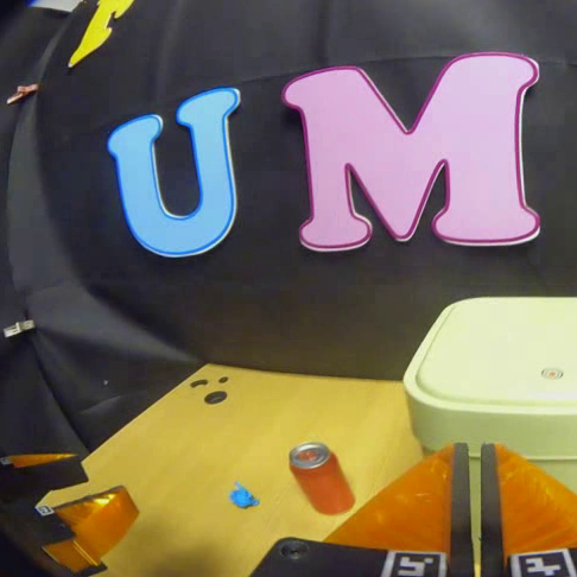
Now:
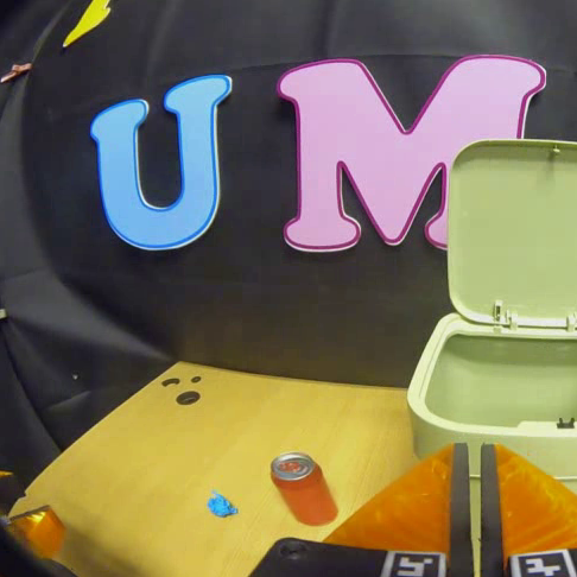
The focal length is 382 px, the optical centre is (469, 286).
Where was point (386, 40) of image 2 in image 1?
[381, 45]
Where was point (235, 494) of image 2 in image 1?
[257, 486]
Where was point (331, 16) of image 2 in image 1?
[327, 25]
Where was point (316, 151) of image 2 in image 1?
[324, 155]
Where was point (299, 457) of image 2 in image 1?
[316, 447]
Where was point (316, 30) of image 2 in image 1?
[314, 39]
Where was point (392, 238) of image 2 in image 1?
[401, 234]
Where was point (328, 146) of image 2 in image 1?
[335, 150]
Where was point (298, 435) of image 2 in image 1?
[320, 428]
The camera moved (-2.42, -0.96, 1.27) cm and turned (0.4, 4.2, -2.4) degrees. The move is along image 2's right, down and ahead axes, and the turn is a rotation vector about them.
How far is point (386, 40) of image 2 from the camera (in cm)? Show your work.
Match in image 1: (381, 45)
Lens distortion: too large to triangulate
Depth by eye ≈ 38.5 cm
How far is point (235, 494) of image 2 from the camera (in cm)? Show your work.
Match in image 1: (257, 486)
Lens distortion: too large to triangulate
Depth by eye ≈ 38.6 cm
